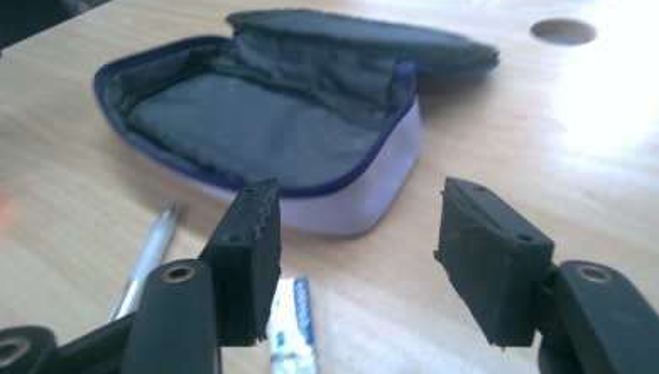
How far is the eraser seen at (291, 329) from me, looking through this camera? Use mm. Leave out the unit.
150
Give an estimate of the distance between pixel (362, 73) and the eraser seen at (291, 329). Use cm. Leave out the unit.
16.8
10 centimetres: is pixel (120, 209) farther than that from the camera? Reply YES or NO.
YES
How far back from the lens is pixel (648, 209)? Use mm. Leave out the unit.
180
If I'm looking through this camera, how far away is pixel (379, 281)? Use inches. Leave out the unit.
6.8
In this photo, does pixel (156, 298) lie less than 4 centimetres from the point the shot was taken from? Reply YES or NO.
NO
